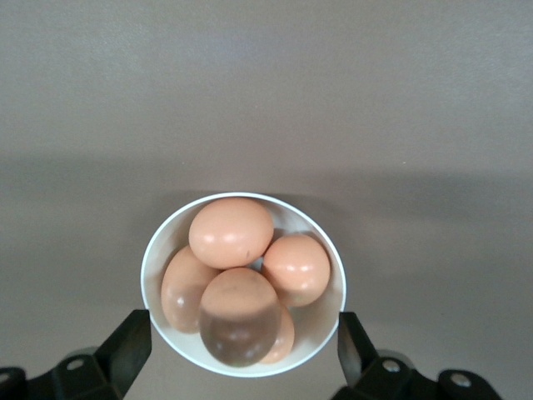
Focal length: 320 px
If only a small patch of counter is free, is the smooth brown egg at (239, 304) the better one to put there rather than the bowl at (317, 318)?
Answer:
yes
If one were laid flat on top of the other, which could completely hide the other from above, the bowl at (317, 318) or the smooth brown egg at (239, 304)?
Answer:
the bowl
